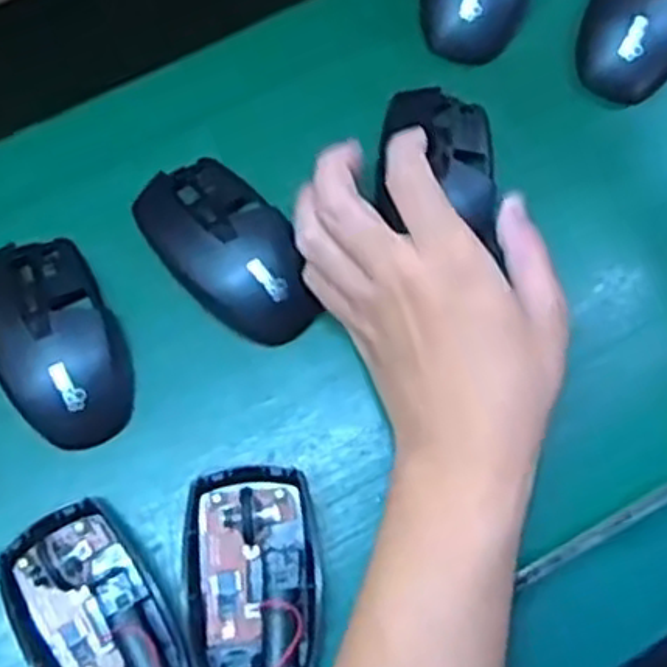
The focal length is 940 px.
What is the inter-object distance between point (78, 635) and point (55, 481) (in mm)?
72

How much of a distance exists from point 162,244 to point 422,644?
0.711ft

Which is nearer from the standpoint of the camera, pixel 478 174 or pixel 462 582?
pixel 462 582

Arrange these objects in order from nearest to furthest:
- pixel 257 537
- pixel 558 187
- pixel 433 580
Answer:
pixel 433 580 → pixel 257 537 → pixel 558 187

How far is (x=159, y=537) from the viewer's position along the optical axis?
0.440m

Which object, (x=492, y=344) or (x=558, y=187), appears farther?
(x=558, y=187)

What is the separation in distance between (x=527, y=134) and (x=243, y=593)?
305 millimetres

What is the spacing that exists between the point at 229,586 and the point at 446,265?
0.567ft

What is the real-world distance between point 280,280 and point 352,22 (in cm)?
19.7

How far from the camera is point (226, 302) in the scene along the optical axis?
17.31 inches

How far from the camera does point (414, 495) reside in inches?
15.66

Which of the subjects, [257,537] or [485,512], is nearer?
[485,512]

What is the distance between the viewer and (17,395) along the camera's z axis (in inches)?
17.11

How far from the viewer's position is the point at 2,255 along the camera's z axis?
460 millimetres

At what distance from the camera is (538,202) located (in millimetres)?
553

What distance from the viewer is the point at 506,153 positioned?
0.551m

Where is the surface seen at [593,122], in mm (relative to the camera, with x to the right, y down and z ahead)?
(153, -124, 540)

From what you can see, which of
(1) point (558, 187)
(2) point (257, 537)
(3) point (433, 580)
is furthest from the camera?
(1) point (558, 187)

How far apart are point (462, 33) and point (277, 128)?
0.132 metres

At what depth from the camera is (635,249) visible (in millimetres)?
549

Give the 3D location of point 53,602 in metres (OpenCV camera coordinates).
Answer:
(-0.124, 0.119, 0.427)

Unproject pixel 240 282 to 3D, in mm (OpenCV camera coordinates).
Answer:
(-43, -24, 439)

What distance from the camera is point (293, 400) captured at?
0.458 meters
